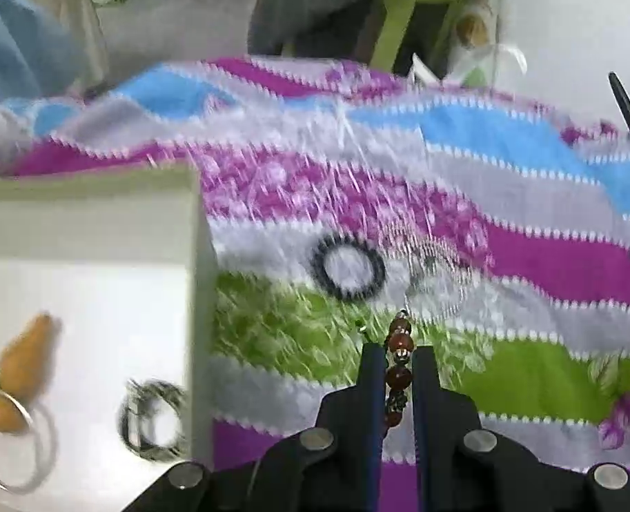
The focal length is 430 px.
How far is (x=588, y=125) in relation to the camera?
1.341 feet

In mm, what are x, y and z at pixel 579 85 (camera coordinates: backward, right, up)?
(-539, 409, 275)

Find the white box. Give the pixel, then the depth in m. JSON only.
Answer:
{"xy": [61, 205], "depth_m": 0.200}

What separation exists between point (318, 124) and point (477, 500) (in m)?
0.306

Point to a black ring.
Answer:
(346, 266)

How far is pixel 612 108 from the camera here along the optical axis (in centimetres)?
47.8

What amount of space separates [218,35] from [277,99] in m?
0.842

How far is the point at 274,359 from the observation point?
0.262 m

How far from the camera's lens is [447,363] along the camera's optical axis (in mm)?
280

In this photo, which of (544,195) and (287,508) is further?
(544,195)

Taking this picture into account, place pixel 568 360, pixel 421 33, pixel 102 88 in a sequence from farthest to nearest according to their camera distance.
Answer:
pixel 102 88, pixel 421 33, pixel 568 360

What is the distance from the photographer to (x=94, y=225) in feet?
0.727

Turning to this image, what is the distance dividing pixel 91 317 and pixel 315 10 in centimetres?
60.6

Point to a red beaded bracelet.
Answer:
(397,370)

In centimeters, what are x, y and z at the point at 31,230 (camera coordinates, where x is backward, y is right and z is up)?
(-22.5, -18.1, 1.4)

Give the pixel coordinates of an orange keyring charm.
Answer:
[22,370]

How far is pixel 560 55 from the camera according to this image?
57.4 centimetres

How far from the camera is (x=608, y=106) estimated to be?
48.6 centimetres

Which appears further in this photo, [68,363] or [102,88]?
[102,88]

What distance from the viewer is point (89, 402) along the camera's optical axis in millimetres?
232

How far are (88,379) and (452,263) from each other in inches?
10.86
